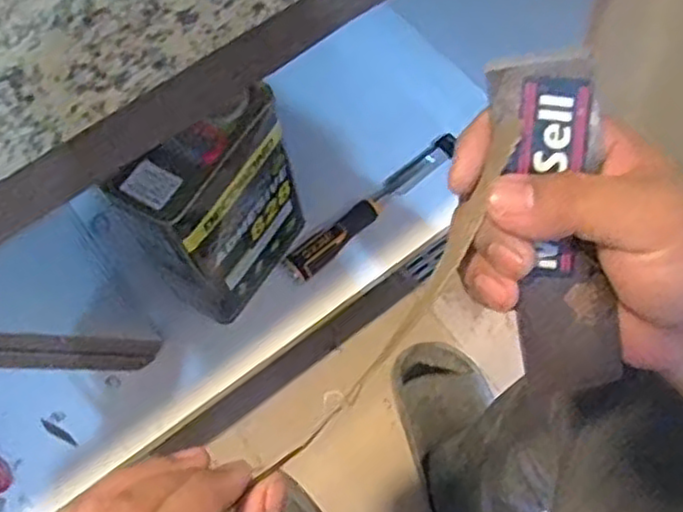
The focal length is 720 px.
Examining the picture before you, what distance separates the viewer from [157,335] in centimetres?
81.7

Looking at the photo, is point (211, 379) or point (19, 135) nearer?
point (19, 135)

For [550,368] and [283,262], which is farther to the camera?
[283,262]

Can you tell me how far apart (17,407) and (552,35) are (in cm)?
70.5

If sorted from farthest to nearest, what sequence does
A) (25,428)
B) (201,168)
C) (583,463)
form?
1. (25,428)
2. (201,168)
3. (583,463)

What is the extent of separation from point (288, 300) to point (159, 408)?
0.19 metres

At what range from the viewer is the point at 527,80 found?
0.27 metres

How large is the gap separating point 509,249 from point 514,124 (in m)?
0.05

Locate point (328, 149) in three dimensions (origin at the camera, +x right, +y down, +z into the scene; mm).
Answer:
(-16, -137, 934)

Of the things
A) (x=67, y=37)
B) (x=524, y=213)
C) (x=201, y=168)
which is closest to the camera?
(x=524, y=213)

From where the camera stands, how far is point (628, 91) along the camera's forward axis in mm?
717

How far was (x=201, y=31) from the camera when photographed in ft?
1.20

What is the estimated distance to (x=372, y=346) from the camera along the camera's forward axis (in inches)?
37.86

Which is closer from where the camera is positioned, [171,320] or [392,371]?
[171,320]

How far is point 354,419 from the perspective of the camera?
958mm

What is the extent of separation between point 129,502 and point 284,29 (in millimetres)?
478

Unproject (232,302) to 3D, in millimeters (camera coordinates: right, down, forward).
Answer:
(-118, 50, 792)

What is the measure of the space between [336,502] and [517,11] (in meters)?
0.63

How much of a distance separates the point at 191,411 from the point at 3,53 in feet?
1.90

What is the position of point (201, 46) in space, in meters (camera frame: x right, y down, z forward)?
(-0.071, -0.106, 0.371)

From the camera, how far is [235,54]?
657mm

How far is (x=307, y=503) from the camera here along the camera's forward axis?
85.9cm

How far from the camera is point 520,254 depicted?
26.5 centimetres
